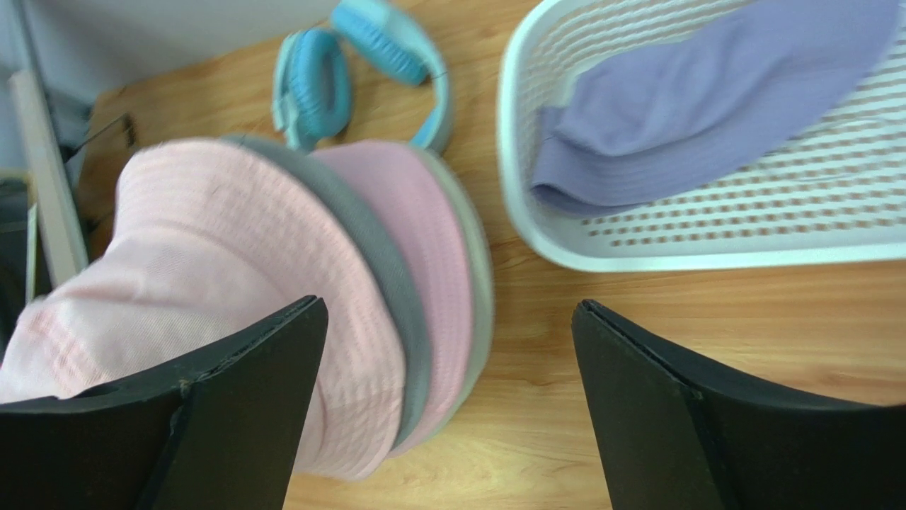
> Pushing the lavender hat at (701, 107) over toward the grey brim at (396, 278): right or left, camera view?
left
> Suppose the pink hat at (202, 265) and the grey brim at (396, 278) swapped spots. In the image, which side of the pink hat at (202, 265) would the grey brim at (396, 278) then be on: left or right?
left
> If I tell someone standing where the camera is to look left of the pink hat at (202, 265) to find the lavender hat at (701, 107), is that correct advice?
no
> Does the lavender hat at (701, 107) fail to be farther from the camera than the pink hat at (202, 265)?
no
> If the only one of the lavender hat at (701, 107) and the pink hat at (202, 265) left unmoved is the one nearest the lens, is the pink hat at (202, 265) left unmoved?
yes
